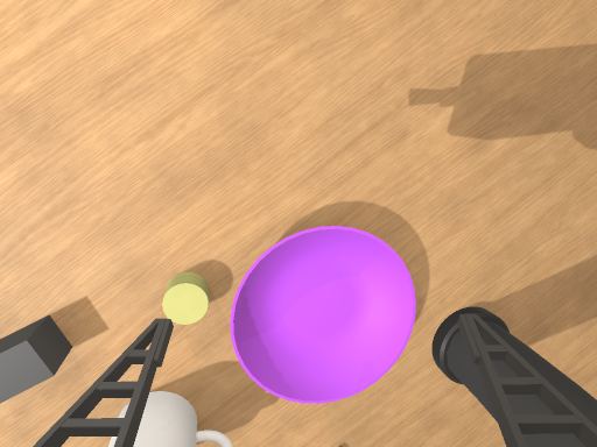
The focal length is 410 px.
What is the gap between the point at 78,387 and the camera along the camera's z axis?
0.397 metres

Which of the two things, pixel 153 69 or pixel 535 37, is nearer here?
pixel 153 69

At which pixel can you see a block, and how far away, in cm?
[30, 356], 33.4 cm

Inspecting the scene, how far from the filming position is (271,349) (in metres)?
0.414

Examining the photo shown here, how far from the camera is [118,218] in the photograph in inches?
14.54

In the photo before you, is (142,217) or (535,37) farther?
(535,37)

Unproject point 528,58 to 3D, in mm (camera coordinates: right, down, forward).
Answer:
(235, -168, 415)

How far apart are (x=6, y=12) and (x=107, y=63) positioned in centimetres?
7.9

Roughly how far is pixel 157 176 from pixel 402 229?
25.0cm

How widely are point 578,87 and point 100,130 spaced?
0.481m

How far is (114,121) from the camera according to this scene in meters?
0.351

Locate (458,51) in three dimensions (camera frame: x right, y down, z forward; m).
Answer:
(0.157, -0.168, 0.399)

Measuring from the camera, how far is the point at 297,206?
401 mm

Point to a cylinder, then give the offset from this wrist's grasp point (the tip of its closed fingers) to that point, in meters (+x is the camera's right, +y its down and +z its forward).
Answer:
[185,298], offset (-0.107, 0.033, 0.219)

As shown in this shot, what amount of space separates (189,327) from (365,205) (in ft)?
0.707

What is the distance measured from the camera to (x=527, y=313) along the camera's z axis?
487mm

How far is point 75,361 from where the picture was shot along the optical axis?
0.390 m

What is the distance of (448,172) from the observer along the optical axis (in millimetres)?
425

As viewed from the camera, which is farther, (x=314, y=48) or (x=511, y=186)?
(x=511, y=186)

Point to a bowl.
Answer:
[323, 314]
